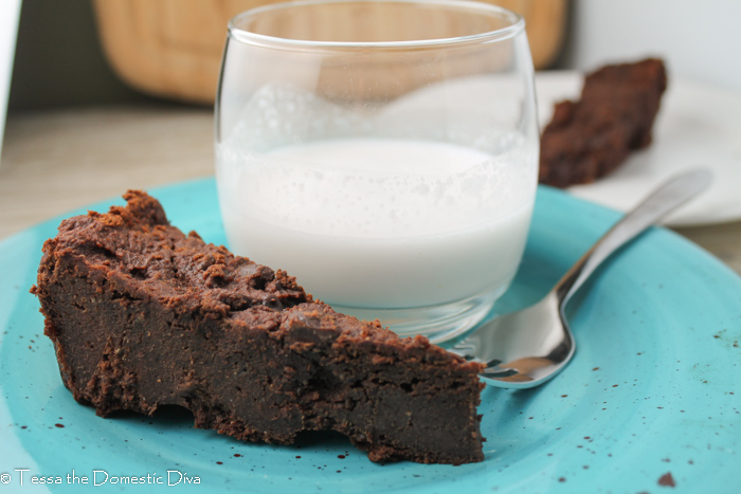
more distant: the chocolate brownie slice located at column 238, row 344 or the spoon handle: the spoon handle
